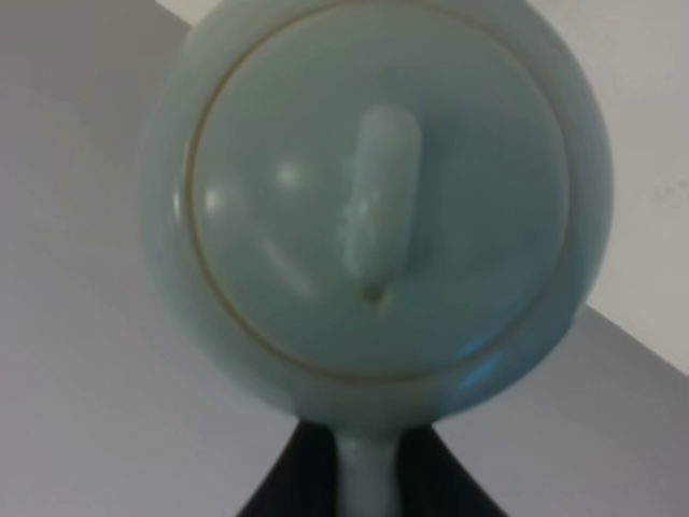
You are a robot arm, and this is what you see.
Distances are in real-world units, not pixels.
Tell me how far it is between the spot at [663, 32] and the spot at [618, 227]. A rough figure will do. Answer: Around 5 inches
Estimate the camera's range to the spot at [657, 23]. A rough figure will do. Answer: Around 7 inches
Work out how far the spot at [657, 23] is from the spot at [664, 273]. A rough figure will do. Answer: Around 6 inches
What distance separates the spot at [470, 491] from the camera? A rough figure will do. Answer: Around 4 inches
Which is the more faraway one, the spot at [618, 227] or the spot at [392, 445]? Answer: The spot at [618, 227]
